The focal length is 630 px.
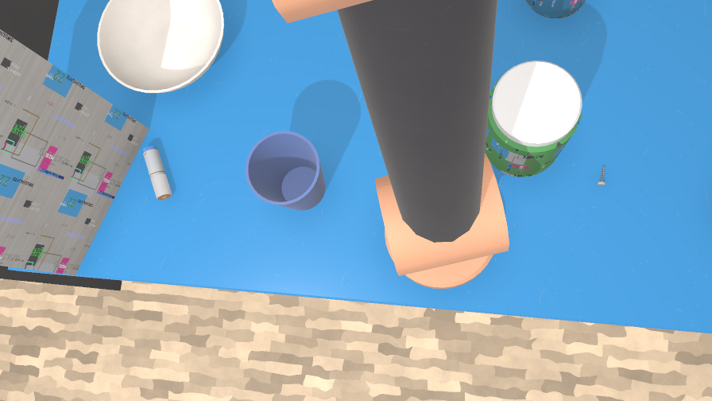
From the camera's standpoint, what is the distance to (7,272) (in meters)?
1.124

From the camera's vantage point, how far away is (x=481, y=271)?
27.44 inches

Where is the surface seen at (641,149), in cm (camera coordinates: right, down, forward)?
(31.9, -5.7, 70.0)

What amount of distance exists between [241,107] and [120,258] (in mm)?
234

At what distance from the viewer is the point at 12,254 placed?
0.640 metres

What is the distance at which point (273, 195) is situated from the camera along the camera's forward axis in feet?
2.303

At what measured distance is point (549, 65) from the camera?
0.597 m

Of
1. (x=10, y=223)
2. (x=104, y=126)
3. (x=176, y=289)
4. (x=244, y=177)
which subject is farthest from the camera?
(x=176, y=289)

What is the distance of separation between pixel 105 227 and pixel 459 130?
56.8 cm

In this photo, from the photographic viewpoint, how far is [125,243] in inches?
29.87

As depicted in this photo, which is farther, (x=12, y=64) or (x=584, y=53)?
(x=584, y=53)

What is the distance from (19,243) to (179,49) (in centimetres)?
30.5

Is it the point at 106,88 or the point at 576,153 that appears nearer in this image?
the point at 576,153

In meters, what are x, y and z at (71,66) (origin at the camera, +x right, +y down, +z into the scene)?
(-0.371, -0.174, 0.816)

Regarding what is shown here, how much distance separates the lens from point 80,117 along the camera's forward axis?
0.654 m

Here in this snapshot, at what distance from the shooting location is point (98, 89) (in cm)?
80.4

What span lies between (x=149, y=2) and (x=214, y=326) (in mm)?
875
